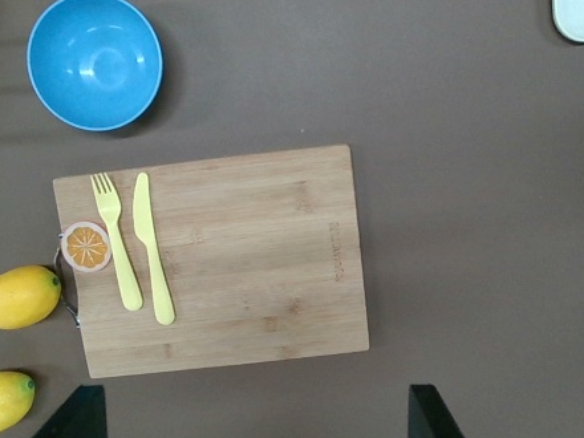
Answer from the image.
Horizontally speaking, is the wooden cutting board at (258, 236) right of the tool tip? True or false?
false
How much approach distance remains between the fingertips and the wooden cutting board (cm)? Tell me briefly.
I'd say 41.3 cm.
